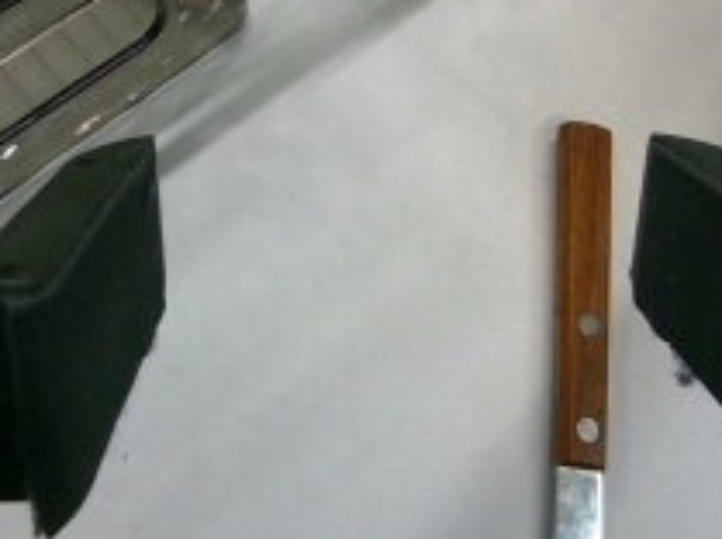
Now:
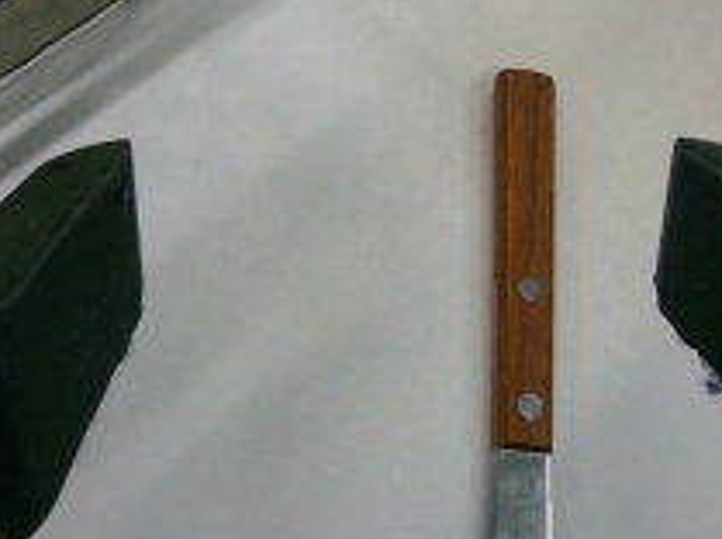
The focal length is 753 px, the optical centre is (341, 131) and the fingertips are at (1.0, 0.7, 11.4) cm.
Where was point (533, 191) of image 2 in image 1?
[593, 236]
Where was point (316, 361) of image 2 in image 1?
[396, 381]
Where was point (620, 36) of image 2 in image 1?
[669, 89]
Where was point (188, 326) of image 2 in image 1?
[284, 348]
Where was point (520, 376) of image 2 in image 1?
[579, 403]
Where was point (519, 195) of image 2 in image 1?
[580, 239]
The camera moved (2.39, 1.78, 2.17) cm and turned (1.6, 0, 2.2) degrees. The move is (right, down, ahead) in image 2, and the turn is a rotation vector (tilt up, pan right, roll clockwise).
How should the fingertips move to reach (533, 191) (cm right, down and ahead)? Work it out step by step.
Same point in image 1: (593, 236)
Lens distortion: small
Without the rotation = (593, 236) rotated by (-1.6, 0, -2.2) degrees = (598, 248)
Disparity in x = 598 - 533 = 65 px
Pixels from centre = 598 - 341 = 257 px
Depth = (focal length * move right - pixels from centre * move ahead) / disparity = (753 * 2.39 - 257 * 2.17) / 65 = (1799.67 - 557.69) / 65 = 1241.98 / 65 = 19.1 cm
Right of the camera = (x - centre x) * depth / focal length = (533 - 341) * 19.1 / 753 = 4.9 cm
Down from the camera = (y - centre y) * depth / focal length = (191 - 131) * 19.1 / 753 = 1.5 cm
Offset = (right, down, depth) - fingertips = (4.9, 1.5, 19.1) - (1.0, 0.7, 11.4) = (3.9, 0.8, 7.7) cm
Would closing now pinch that exact spot? no
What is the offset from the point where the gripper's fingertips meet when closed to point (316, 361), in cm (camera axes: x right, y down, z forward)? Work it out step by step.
Same point in image 1: (396, 381)
Lens distortion: small
Without the rotation = (396, 381) rotated by (-1.6, 0, -2.2) degrees = (407, 402)
Disparity in x = 407 - 316 = 91 px
Pixels from centre = 407 - 341 = 66 px
Depth = (focal length * move right - pixels from centre * move ahead) / disparity = (753 * 2.39 - 66 * 2.17) / 91 = (1799.67 - 143.22) / 91 = 1656.45 / 91 = 18.2 cm
Right of the camera = (x - centre x) * depth / focal length = (316 - 341) * 18.2 / 753 = -0.6 cm
Down from the camera = (y - centre y) * depth / focal length = (361 - 131) * 18.2 / 753 = 5.6 cm
Offset = (right, down, depth) - fingertips = (-0.6, 5.6, 18.2) - (1.0, 0.7, 11.4) = (-1.6, 4.9, 6.8) cm
Would closing now pinch that exact spot? no
